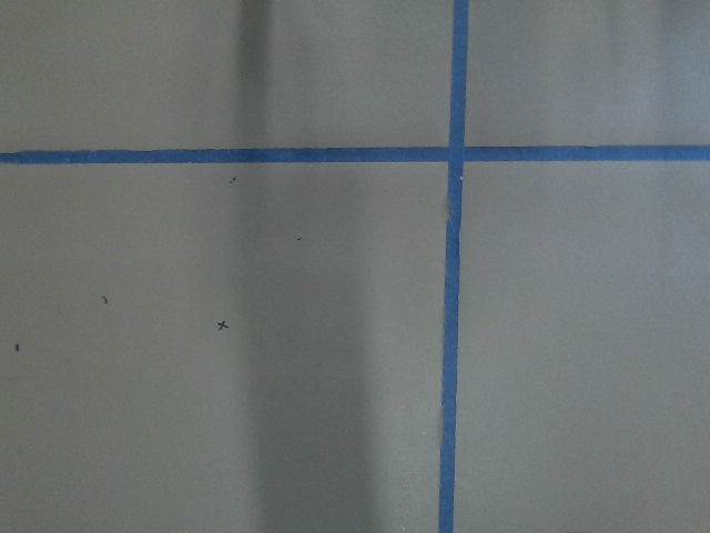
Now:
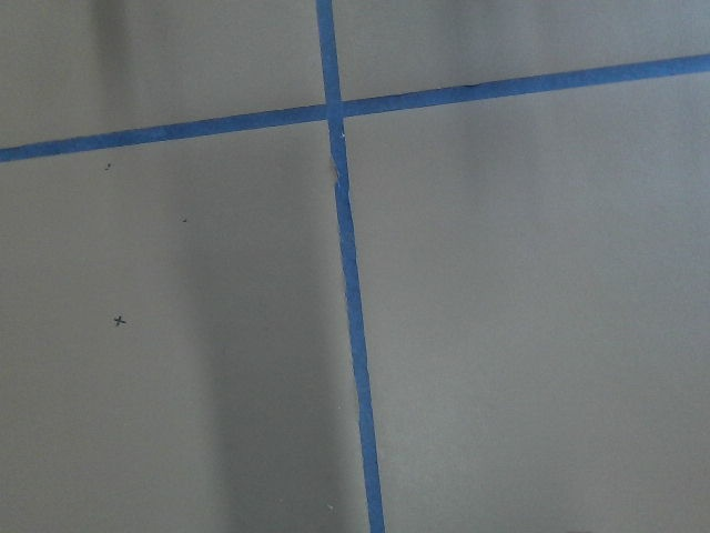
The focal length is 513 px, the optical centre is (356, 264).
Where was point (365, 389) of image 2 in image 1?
[451, 419]
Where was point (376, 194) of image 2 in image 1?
[486, 237]
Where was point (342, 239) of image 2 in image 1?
[447, 274]
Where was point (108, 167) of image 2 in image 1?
[233, 180]
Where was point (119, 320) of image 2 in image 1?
[222, 324]
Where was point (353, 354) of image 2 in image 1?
[444, 384]
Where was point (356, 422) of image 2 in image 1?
[438, 449]
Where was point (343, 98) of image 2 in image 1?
[466, 143]
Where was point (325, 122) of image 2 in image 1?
[446, 164]
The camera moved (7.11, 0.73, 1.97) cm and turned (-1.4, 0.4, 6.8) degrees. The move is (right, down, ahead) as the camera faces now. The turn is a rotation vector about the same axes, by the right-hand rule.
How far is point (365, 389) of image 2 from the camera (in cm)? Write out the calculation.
Match in image 1: (451, 419)
Lens distortion: small
Corrected for the turn = (451, 419) rotated by (1.4, -0.4, -6.8) degrees = (463, 393)
Shift in x = 463 - 365 = 98 px
Pixels from centre = 463 - 356 = 107 px
Depth = (focal length * move right - pixels from centre * move ahead) / shift = (513 * 7.11 - 107 * 1.97) / 98 = (3647.43 - 210.79) / 98 = 3436.64 / 98 = 35.1 cm
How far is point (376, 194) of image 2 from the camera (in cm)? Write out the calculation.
Match in image 1: (486, 237)
Lens distortion: small
Corrected for the turn = (486, 237) rotated by (1.4, -0.4, -6.8) degrees = (478, 209)
Shift in x = 478 - 376 = 102 px
Pixels from centre = 478 - 356 = 122 px
Depth = (focal length * move right - pixels from centre * move ahead) / shift = (513 * 7.11 - 122 * 1.97) / 102 = (3647.43 - 240.34) / 102 = 3407.09 / 102 = 33.4 cm
